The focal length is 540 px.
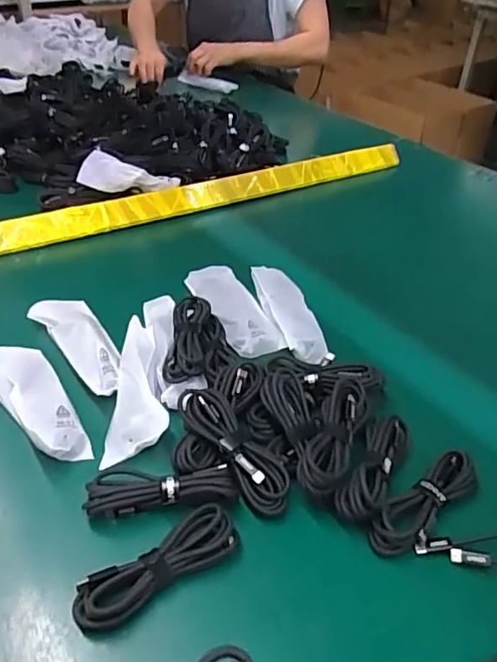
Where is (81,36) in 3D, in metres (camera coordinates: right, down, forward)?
(-0.439, -0.773, 1.409)

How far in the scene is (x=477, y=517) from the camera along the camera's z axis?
0.426m

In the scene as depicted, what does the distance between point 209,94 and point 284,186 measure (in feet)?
1.699

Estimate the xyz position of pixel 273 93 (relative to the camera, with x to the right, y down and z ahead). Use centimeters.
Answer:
(6.1, -56.4, 127.0)

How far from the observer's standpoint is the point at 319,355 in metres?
0.537

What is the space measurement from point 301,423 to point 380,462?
67 mm

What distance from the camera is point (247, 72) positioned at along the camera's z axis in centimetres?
137.9

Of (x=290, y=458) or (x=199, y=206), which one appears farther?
(x=199, y=206)

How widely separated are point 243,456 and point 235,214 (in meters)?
0.482

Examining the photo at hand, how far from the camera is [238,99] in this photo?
4.141 ft

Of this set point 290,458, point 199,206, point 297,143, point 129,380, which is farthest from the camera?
point 297,143

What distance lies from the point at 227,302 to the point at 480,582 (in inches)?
13.26

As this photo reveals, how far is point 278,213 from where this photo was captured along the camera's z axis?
84.2 cm

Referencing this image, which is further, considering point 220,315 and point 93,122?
point 93,122

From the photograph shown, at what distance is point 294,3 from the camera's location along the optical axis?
1280 millimetres

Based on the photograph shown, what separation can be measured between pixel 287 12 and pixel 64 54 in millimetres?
580

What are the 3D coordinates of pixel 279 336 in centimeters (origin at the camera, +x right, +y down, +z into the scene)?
(3.2, 0.5, 54.8)

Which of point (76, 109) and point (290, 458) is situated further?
point (76, 109)

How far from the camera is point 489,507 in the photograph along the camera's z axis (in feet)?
1.421

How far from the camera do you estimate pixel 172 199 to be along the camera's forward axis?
777mm

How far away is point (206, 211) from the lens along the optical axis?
80.1 centimetres

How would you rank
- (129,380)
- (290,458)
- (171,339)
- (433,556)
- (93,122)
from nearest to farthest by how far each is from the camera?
1. (433,556)
2. (290,458)
3. (129,380)
4. (171,339)
5. (93,122)

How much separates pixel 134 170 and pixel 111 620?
592 millimetres
